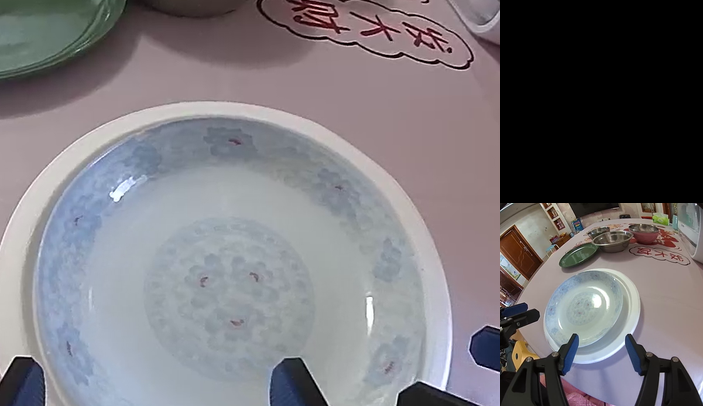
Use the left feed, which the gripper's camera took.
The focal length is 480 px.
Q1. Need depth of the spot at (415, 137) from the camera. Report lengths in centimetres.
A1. 33.2 centimetres

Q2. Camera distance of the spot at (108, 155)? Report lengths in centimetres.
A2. 22.0 centimetres

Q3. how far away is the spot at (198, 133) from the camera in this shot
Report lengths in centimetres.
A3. 24.8 centimetres

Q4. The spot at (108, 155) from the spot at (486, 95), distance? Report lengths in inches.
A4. 13.6 inches

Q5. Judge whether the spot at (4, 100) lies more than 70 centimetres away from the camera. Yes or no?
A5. no

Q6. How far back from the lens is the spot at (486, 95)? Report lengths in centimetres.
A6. 39.6 centimetres

